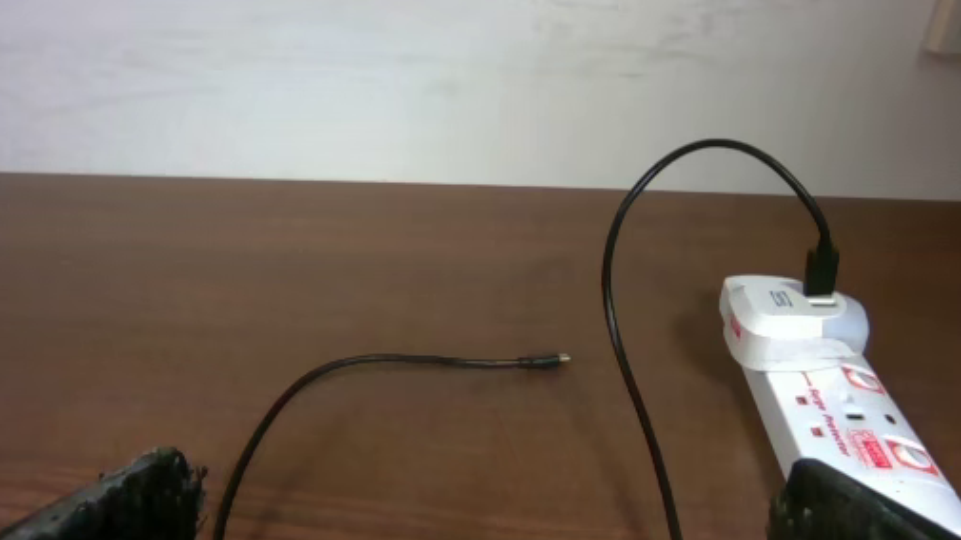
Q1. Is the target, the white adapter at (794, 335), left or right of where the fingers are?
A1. Right

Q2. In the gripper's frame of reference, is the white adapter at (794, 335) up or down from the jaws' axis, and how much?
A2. 10.3 cm down

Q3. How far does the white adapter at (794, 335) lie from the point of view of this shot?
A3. 32.9 cm

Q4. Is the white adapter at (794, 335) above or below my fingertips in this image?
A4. Above

